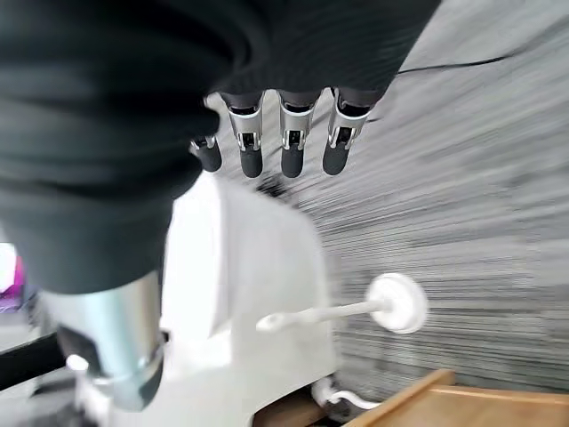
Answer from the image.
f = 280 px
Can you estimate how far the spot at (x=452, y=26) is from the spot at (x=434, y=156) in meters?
approximately 0.302m
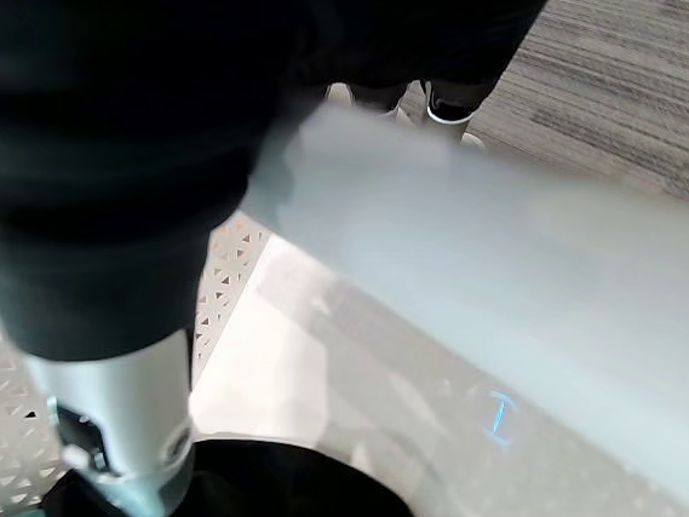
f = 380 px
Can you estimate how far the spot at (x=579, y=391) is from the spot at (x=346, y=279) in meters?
approximately 0.050m
